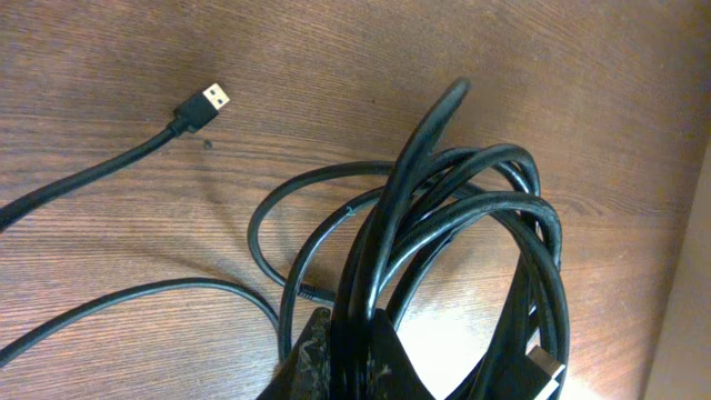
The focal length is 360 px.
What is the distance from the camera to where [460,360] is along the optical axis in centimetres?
37.2

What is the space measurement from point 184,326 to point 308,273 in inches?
3.28

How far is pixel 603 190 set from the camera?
18.89 inches

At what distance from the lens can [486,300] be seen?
377mm

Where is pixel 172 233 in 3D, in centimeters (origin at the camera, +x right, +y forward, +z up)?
(-10.4, 20.4, -1.9)

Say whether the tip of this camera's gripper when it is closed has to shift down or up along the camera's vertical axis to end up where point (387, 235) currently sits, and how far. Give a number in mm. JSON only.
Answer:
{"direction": "up", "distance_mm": 25}

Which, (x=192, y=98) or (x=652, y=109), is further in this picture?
(x=652, y=109)

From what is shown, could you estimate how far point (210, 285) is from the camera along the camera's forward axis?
21.8 cm

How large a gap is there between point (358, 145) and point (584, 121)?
1.047 feet

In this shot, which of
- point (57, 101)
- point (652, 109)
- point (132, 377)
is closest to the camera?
point (57, 101)

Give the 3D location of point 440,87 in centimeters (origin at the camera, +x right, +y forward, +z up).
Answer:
(6.8, 29.3, 9.2)

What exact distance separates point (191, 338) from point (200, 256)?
52 millimetres

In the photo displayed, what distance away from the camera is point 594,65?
0.415 meters

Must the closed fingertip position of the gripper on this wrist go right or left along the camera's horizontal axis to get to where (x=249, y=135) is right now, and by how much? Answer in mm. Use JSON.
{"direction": "left", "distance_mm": 64}

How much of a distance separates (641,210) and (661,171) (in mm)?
81

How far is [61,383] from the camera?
0.187 metres

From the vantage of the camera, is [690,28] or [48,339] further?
[690,28]

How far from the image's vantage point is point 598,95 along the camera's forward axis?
1.411ft

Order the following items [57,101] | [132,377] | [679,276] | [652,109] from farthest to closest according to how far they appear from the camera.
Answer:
[679,276] → [652,109] → [132,377] → [57,101]

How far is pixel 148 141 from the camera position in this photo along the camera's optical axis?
0.189 meters

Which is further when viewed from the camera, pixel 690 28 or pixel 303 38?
pixel 690 28

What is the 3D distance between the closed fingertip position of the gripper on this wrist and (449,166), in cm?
6.0

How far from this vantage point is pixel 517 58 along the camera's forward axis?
1.108 ft

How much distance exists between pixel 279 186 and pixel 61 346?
141 mm

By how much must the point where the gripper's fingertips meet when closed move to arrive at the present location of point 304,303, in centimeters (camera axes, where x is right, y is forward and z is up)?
(-3.6, 16.5, -4.1)

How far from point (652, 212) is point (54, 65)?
76.2cm

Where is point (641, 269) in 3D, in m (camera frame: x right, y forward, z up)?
(0.482, 0.604, -0.116)
